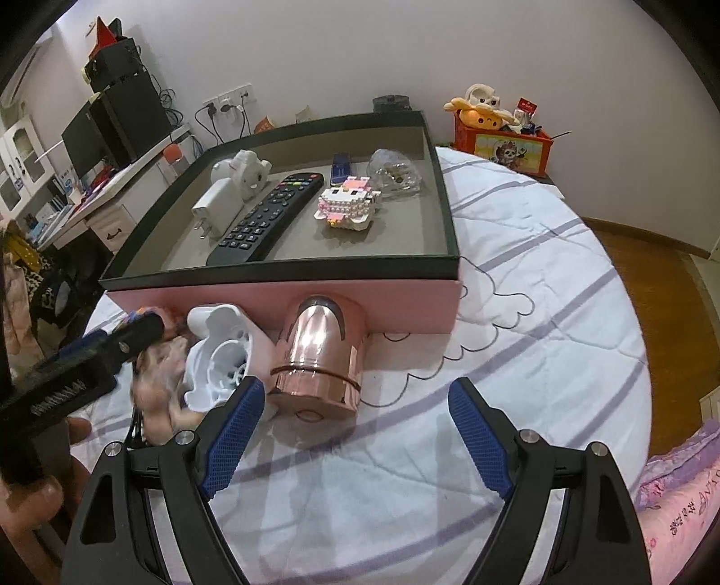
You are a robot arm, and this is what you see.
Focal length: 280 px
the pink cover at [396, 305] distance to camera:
13.9 cm
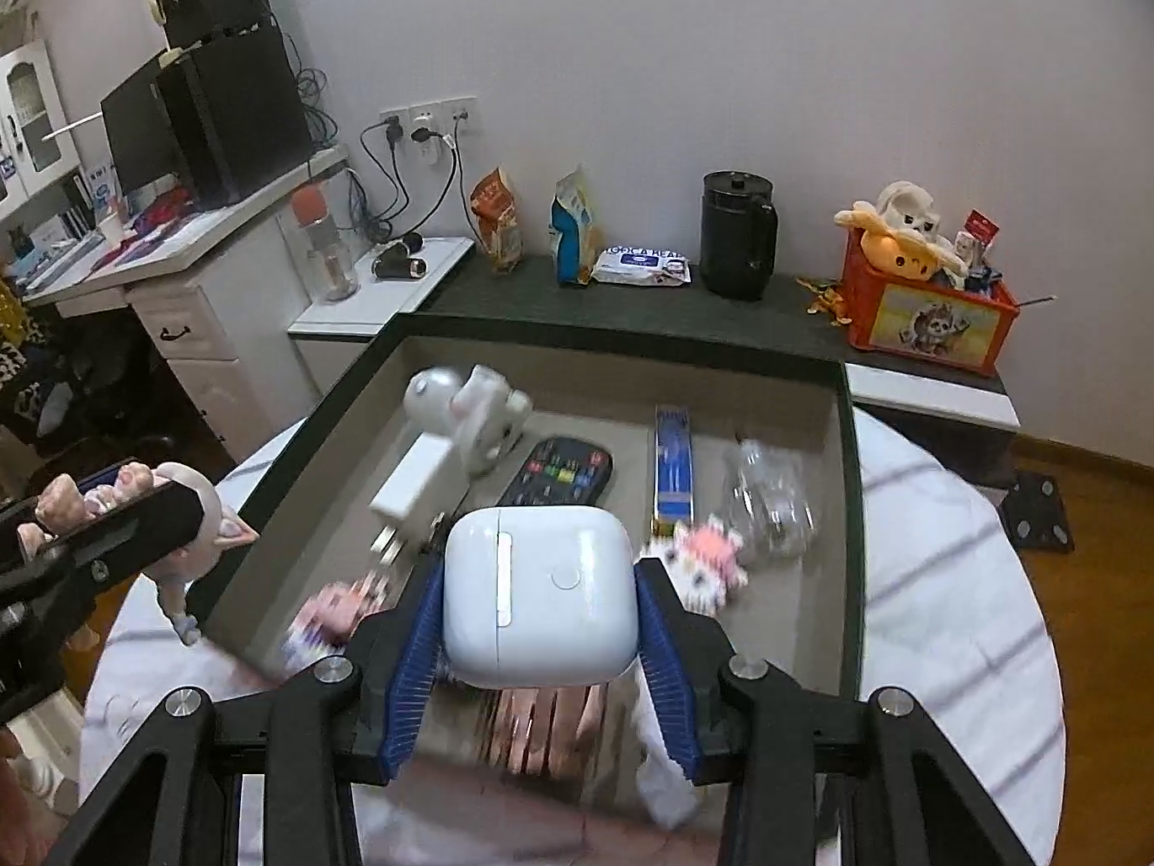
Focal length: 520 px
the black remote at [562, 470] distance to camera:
27.3 cm
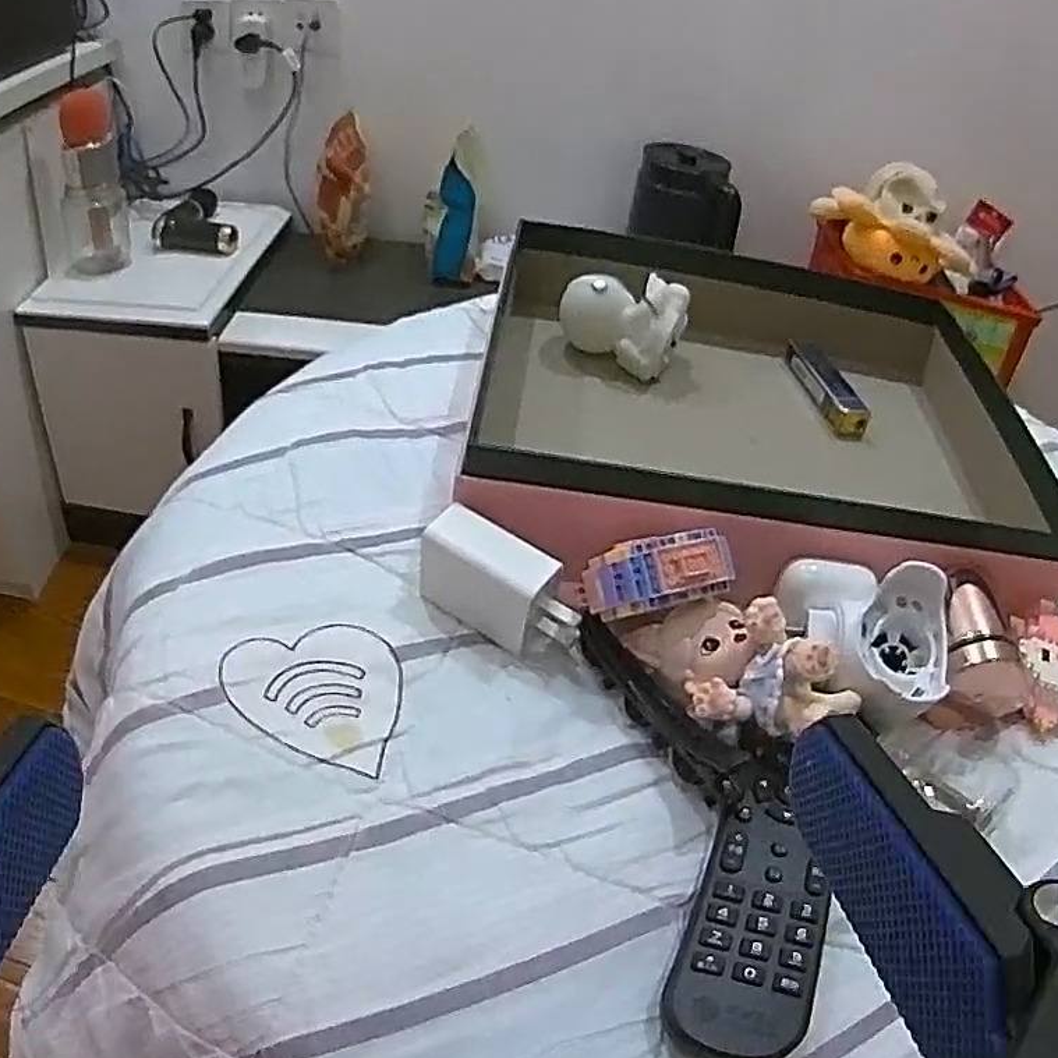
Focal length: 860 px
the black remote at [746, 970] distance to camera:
20.5 cm
